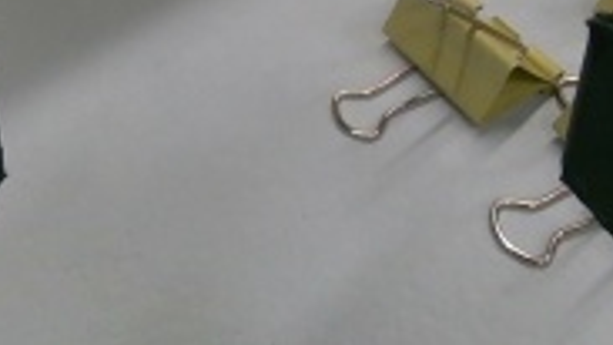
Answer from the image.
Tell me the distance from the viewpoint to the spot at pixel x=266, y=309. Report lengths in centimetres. 16.8 cm.
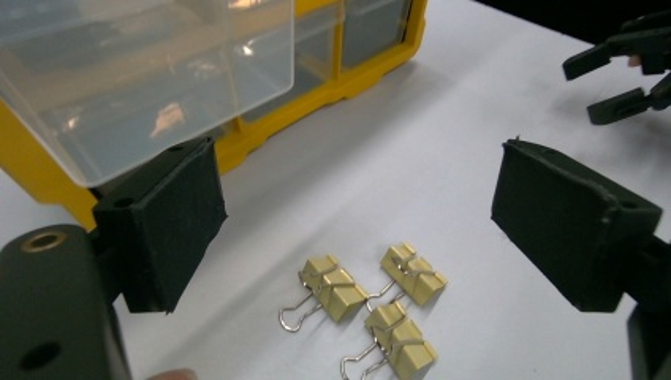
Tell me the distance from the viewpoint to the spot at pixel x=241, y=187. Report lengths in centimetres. 29.6 cm.
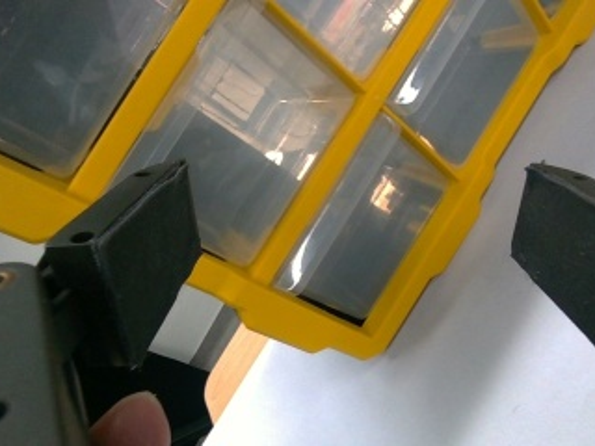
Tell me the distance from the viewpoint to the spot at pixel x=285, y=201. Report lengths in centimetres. 22.0 cm.
